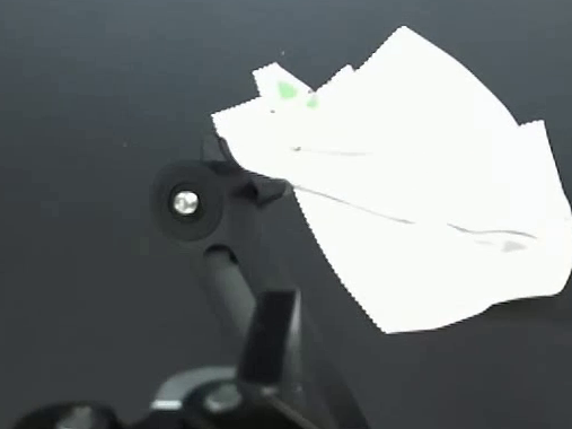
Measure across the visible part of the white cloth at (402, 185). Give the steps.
Real size ≈ 13.1 cm
Edge pixels: (323, 253), (500, 103)
Size in pixels = √((500 − 323)² + (253 − 103)²) = 232 px
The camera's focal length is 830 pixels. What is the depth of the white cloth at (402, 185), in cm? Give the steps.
Distance from the camera = focal length × real size ÷ size in pixels = 830 × 13.1 ÷ 232 = 46.9 cm
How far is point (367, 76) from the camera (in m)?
0.47
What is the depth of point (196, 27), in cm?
48.4
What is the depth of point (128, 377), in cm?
50.1
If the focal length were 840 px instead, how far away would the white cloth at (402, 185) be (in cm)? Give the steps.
Distance from the camera = focal length × real size ÷ size in pixels = 840 × 13.1 ÷ 232 = 47.4 cm
